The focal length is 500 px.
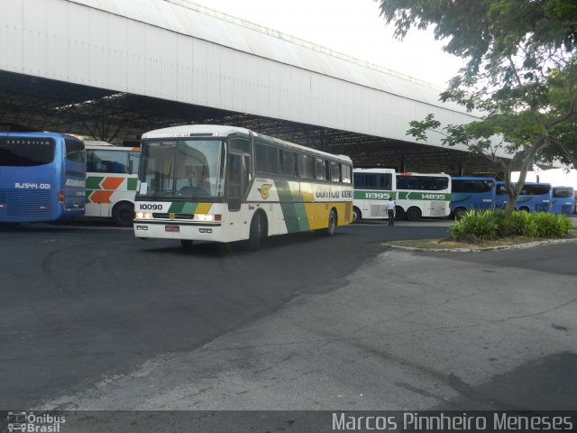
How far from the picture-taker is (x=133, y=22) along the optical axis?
19.4 m

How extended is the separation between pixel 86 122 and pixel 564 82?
25861mm

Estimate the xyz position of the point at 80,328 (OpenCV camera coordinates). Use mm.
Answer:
(-2381, 1286, 5742)

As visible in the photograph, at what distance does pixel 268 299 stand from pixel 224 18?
67.6 feet

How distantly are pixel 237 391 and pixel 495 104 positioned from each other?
74.8 feet

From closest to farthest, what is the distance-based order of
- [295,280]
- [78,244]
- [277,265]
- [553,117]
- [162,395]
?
[162,395]
[295,280]
[277,265]
[78,244]
[553,117]

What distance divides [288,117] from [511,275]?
16.8 meters

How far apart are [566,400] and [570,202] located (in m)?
42.7

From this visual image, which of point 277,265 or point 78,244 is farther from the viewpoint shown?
point 78,244

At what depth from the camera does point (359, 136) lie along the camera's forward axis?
34.3m

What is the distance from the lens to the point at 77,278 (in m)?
8.71

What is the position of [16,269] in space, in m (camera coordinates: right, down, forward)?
(-5.12, 0.99, 9.44)

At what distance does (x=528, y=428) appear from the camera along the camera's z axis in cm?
358

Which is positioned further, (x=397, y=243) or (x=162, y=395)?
(x=397, y=243)

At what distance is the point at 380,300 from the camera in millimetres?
7645

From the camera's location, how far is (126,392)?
4.02m

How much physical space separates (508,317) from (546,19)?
581cm

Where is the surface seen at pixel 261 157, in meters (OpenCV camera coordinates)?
(-0.73, -1.57, 13.30)

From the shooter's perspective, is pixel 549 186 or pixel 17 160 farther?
pixel 549 186

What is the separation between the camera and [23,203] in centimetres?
1697

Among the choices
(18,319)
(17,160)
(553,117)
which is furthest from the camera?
(553,117)

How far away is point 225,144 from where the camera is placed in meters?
11.4

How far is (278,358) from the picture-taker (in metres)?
4.92
